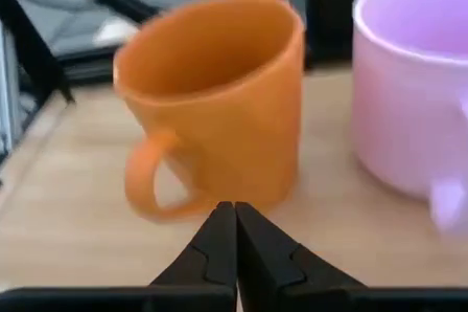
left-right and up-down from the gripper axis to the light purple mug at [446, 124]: Right 8.4 centimeters, then up 2.2 centimeters
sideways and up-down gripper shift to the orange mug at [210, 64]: Left 0.8 centimeters, then up 3.9 centimeters
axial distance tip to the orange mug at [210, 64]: 9.3 centimeters
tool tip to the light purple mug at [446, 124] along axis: 3.3 centimeters
